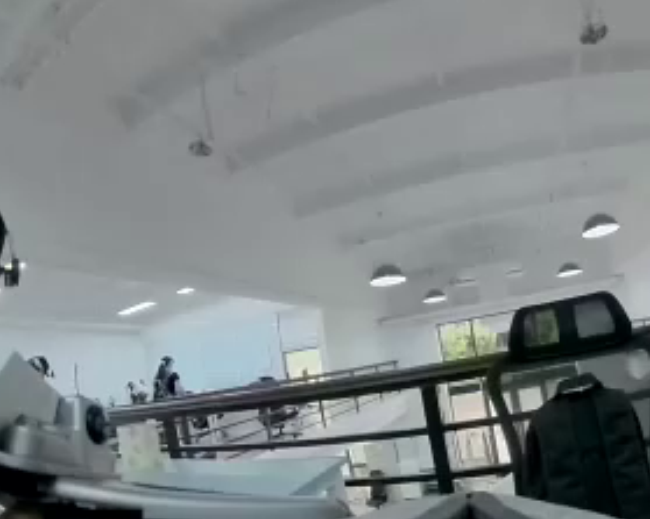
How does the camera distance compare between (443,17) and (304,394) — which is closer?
(304,394)

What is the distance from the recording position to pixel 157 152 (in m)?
3.76

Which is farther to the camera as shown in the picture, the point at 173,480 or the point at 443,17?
the point at 443,17

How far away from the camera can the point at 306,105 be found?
354.6 centimetres

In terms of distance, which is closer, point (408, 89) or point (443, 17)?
point (443, 17)

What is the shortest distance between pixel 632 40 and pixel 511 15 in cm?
119.7

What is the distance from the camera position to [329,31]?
271.3 cm

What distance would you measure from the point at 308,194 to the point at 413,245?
1.80m

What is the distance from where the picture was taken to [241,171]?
434.3 centimetres

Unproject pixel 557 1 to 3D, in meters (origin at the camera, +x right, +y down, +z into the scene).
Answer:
(1.574, -2.156, 2.107)

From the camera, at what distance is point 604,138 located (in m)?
3.28

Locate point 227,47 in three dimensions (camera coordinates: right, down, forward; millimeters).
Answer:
(-843, -1629, 2770)

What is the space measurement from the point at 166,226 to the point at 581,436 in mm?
5190

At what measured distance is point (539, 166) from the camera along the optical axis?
12.727ft

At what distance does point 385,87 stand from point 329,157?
3.841 feet

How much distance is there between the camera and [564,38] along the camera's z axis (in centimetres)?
241.4

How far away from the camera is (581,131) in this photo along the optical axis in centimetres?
331.5

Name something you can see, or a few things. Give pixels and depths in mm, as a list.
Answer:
- bag [592, 445]: 479 mm
